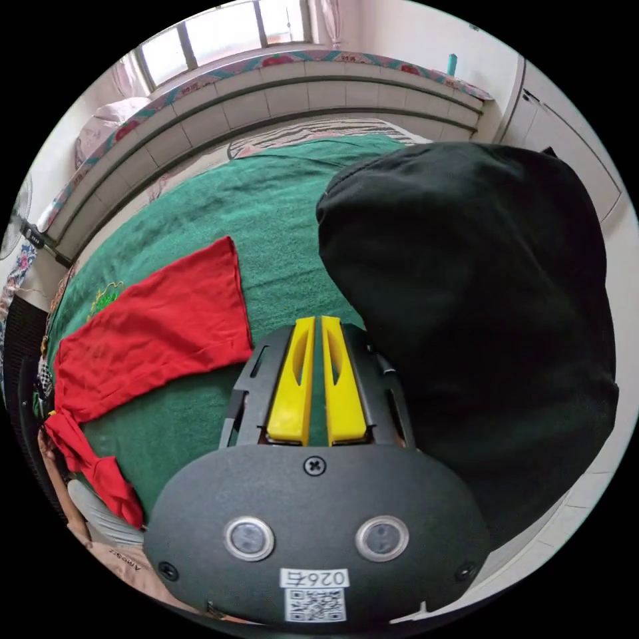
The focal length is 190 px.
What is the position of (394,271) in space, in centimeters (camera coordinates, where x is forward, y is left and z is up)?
(12.2, -5.0, 3.6)

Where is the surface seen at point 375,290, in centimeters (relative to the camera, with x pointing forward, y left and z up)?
(13.1, -3.8, 2.4)

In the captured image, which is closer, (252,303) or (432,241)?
(432,241)

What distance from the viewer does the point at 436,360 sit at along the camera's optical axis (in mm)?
119

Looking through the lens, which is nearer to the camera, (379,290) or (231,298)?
(379,290)

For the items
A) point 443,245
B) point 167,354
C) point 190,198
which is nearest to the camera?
point 443,245

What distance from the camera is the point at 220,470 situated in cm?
4.0

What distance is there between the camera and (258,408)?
67 mm

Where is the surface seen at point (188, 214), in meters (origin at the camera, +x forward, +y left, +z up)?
(0.343, 0.327, 0.265)

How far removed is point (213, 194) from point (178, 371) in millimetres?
407

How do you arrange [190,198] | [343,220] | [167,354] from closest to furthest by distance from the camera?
1. [343,220]
2. [167,354]
3. [190,198]

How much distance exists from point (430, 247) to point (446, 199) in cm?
4.0

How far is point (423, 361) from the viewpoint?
0.12 m

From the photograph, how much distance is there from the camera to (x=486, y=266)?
0.315ft

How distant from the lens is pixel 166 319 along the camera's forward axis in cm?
25.4

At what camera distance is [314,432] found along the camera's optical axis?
21.6cm

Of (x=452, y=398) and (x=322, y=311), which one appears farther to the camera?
(x=322, y=311)

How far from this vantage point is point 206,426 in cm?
21.5

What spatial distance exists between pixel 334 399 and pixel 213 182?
0.57m

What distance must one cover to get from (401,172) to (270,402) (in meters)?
0.18

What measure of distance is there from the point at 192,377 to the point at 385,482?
11.58 inches

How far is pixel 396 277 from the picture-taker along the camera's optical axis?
0.12m

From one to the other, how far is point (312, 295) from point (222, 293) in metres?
0.14
